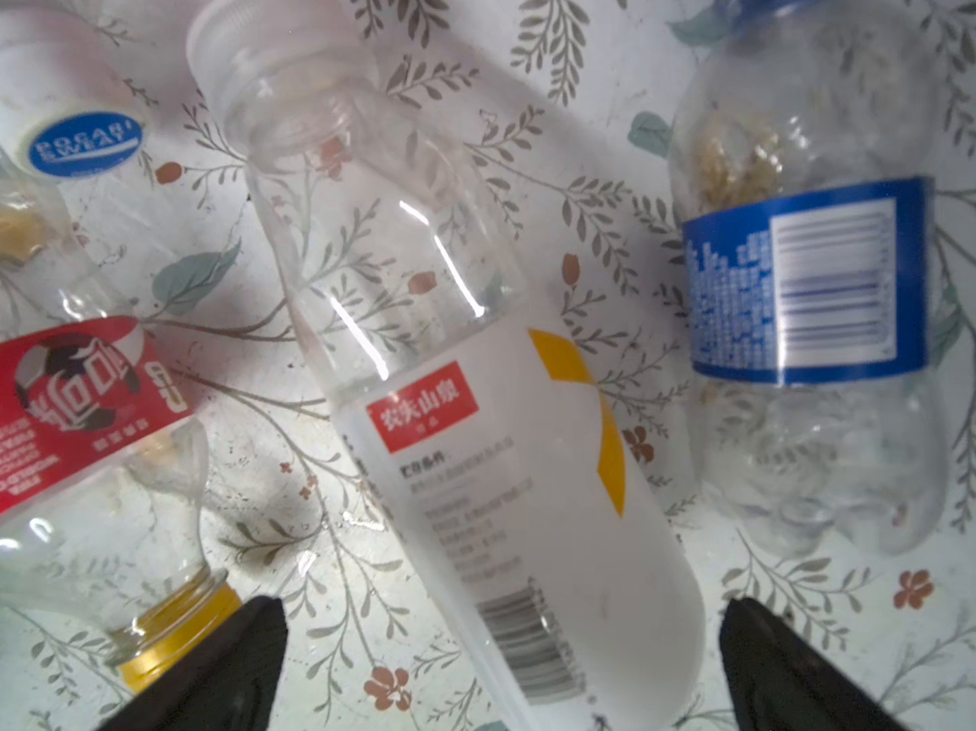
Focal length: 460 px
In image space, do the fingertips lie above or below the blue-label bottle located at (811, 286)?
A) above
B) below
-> B
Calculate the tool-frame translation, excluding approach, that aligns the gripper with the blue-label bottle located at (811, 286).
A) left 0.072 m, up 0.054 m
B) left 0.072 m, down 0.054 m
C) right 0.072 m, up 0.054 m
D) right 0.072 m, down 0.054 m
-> C
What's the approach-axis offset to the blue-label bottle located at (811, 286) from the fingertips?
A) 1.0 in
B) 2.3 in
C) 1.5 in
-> C
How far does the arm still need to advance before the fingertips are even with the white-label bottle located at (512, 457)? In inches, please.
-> 0.6 in.
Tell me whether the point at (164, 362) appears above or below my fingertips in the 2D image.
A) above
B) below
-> A
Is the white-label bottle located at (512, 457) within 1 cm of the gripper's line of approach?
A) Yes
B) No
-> B
